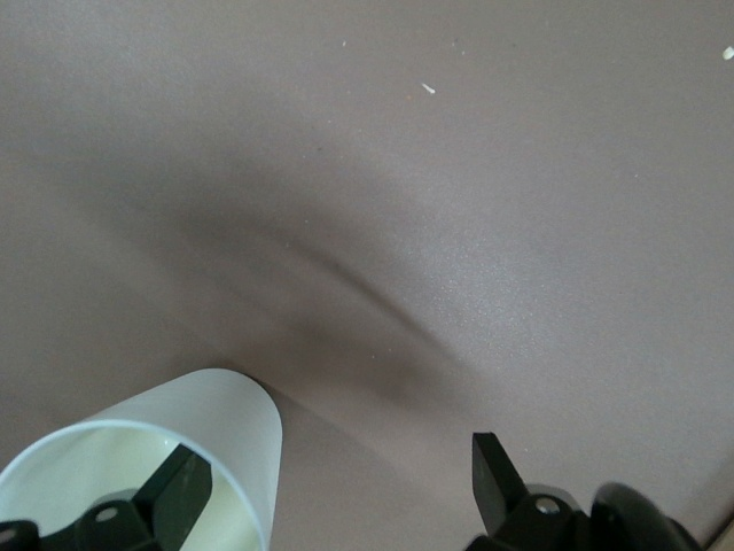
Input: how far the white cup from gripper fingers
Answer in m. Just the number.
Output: 0.048
